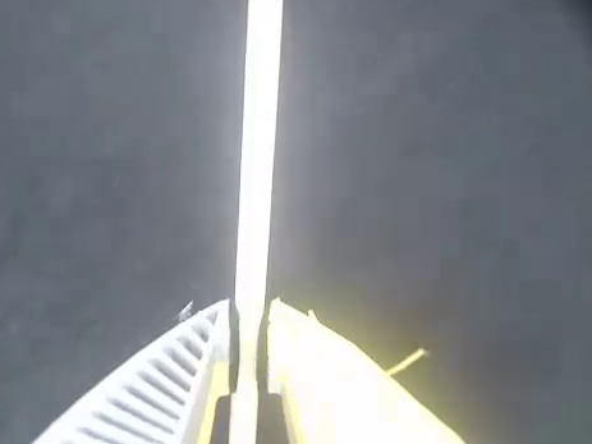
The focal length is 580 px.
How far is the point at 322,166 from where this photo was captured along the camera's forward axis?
25.8 centimetres

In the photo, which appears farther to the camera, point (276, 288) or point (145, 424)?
point (276, 288)

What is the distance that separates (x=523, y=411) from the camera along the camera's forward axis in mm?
276

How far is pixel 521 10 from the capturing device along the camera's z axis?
0.280 metres

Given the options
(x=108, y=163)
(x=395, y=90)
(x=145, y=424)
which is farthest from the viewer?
(x=395, y=90)

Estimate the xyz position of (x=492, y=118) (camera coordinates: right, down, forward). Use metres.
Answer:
(0.095, -0.050, 0.277)

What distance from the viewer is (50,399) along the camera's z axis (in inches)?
8.98

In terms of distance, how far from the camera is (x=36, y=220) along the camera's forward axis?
0.230 meters

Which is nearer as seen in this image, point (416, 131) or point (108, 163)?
point (108, 163)

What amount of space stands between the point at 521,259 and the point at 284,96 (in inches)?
5.45

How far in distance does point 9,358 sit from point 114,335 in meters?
0.039

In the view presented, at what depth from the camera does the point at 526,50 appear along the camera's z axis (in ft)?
0.923

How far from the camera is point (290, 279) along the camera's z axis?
253 mm

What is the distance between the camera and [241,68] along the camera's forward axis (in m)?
0.251

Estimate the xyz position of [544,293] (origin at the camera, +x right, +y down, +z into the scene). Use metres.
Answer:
(0.123, 0.035, 0.282)

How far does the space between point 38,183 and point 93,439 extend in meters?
0.166

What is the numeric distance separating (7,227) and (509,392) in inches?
9.21

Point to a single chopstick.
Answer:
[256,161]
